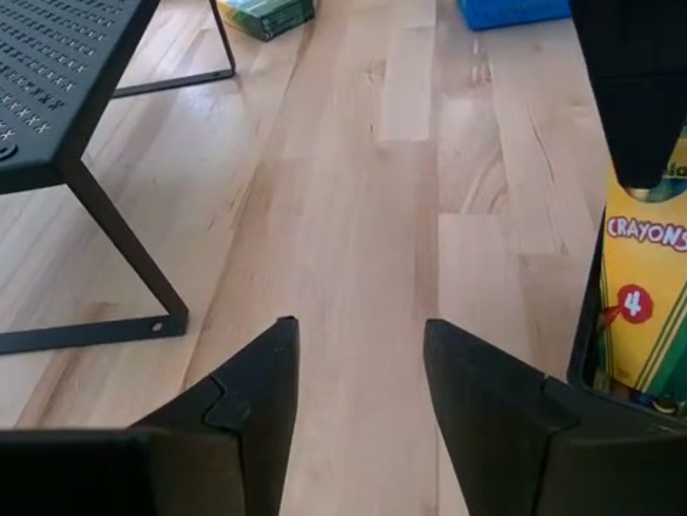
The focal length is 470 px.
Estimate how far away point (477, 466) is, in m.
0.08
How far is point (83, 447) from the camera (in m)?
0.04
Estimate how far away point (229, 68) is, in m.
0.49
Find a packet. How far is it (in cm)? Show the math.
Position in the image: (664, 227)
Edge pixels: (631, 387), (682, 130)
Size in the image = √((682 − 631)² + (387 − 130)²) = 262 px
Physical size ≈ 8.9 cm
Depth = focal length × physical size ÷ size in the image = 470 × 8.9 ÷ 262 = 16.0 cm
